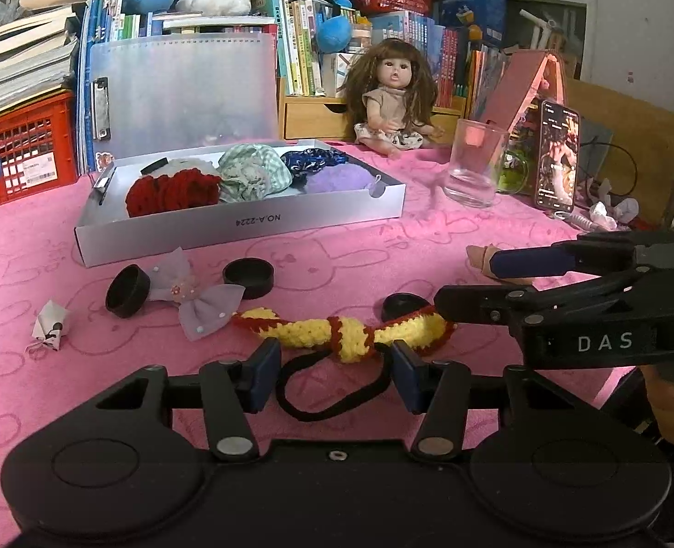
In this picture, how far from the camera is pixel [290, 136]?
~60.5 centimeters
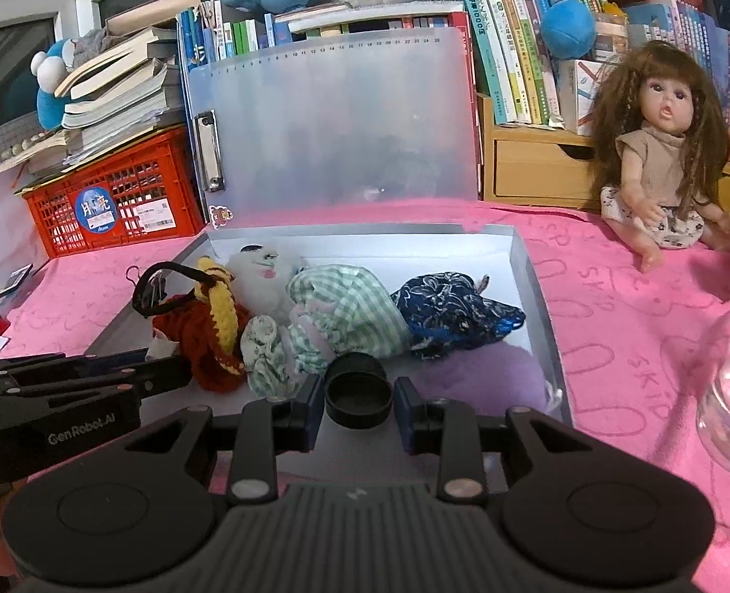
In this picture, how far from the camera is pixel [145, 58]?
~30.4 centimeters
